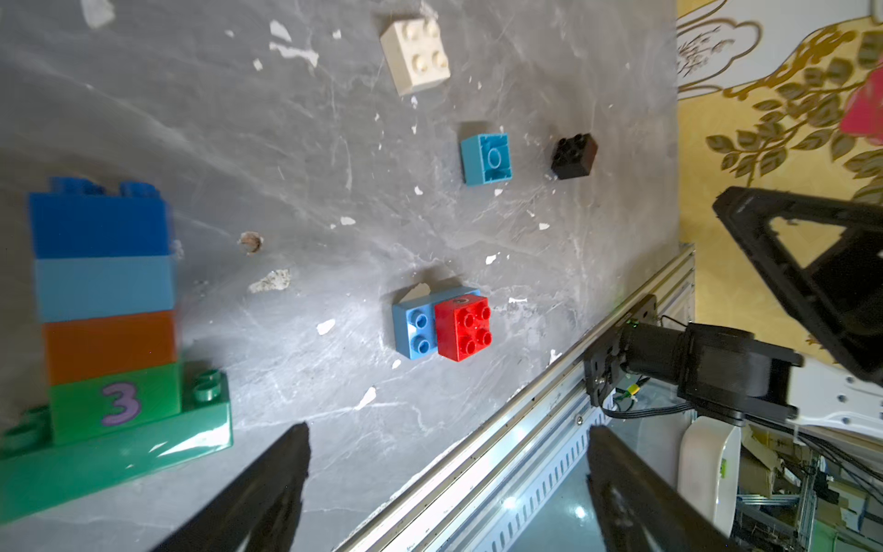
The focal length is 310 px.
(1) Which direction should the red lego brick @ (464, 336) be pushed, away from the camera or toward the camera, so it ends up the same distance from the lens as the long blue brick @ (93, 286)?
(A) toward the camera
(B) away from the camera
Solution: (A)
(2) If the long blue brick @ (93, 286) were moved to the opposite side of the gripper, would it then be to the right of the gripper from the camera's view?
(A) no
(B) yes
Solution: (B)
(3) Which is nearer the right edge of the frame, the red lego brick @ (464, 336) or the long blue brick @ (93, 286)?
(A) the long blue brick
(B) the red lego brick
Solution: (B)
